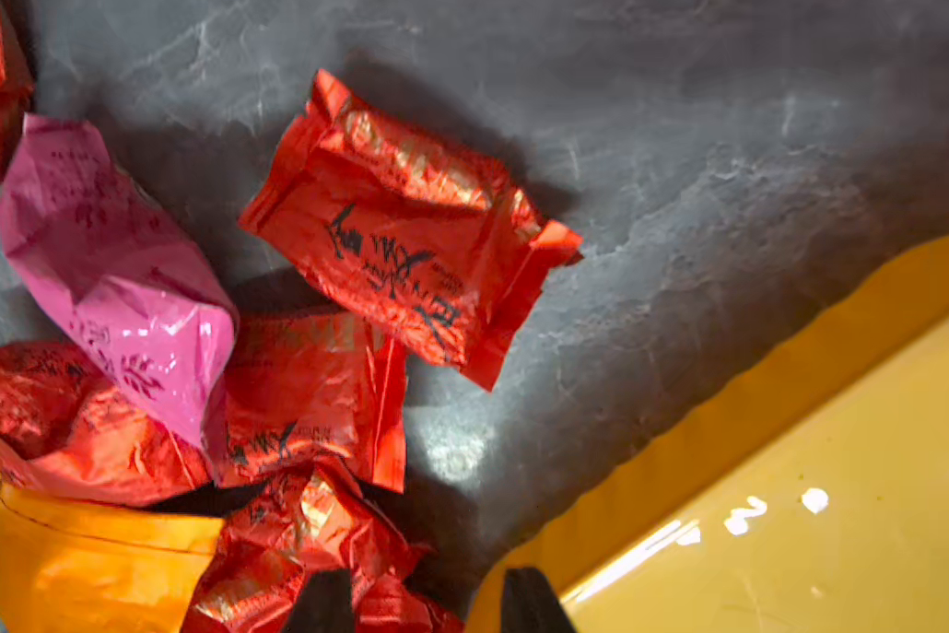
Horizontal direction for moving the shallow mustard-yellow plastic storage box at (940,582) to the pink packet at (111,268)? (left/right) Answer: left
Relative to the pink packet at (111,268), how far left/right, up/down and forward/back is the red tea bag at (400,217), using the camera's directions? Answer: right by 8.4 centimetres / up by 1.4 centimetres / forward by 0.9 centimetres
Does the width of the red tea bag at (400,217) exceed 3 centimetres? (yes/no) Answer: yes
Picture-wise, is the red tea bag at (400,217) up or down from the shallow mustard-yellow plastic storage box at (940,582)? Answer: up
